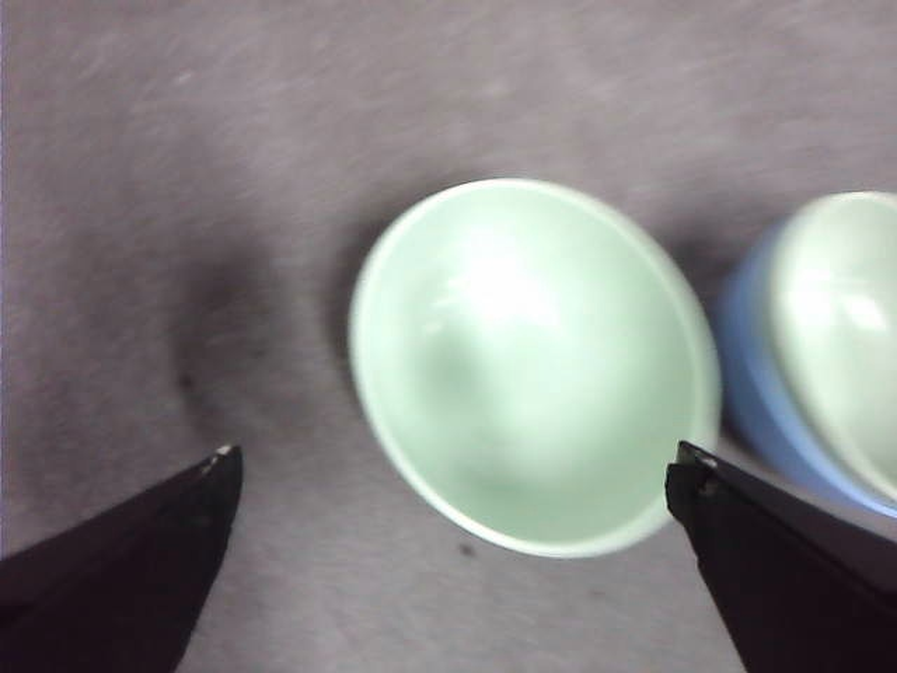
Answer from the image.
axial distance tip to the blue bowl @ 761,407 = 127 millimetres
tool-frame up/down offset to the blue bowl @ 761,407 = down 50 millimetres
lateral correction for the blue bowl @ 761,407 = right
